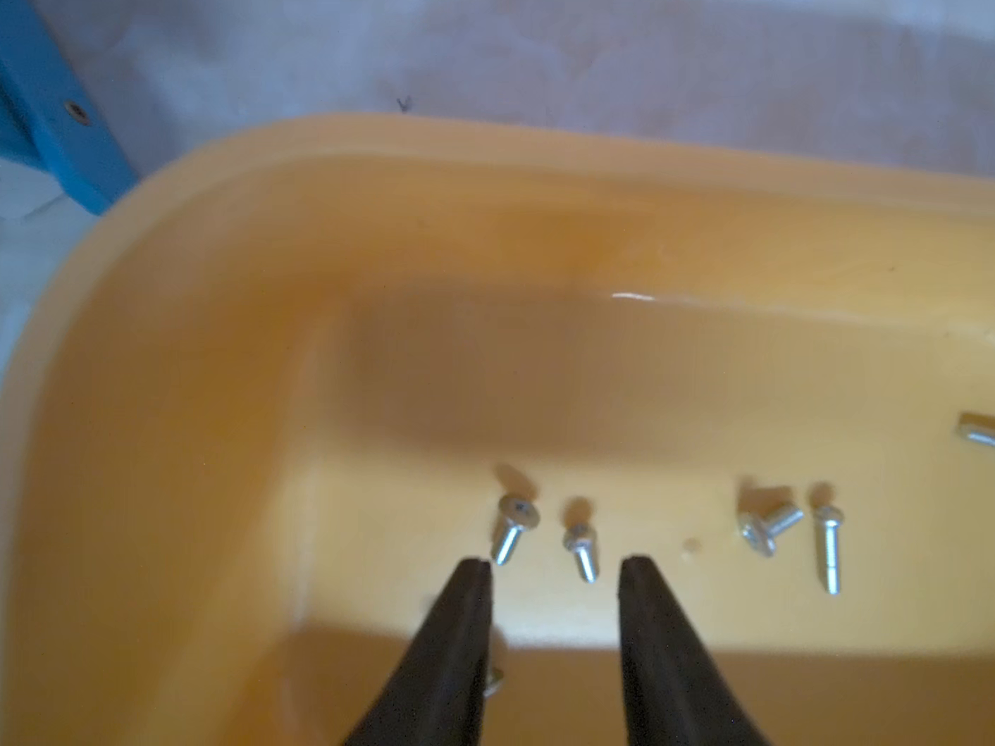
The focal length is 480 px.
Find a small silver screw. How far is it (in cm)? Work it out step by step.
Pixel: (577, 542)
Endpoints: (577, 524), (582, 577)
Apparent size = √((582 − 577)² + (577 − 524)²) = 53 px
True size ≈ 1.4 cm
Depth = focal length × true size / apparent size = 480 × 1.4 / 53 = 12.7 cm
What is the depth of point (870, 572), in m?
0.136
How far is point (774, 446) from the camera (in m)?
0.133
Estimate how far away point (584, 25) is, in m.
0.134
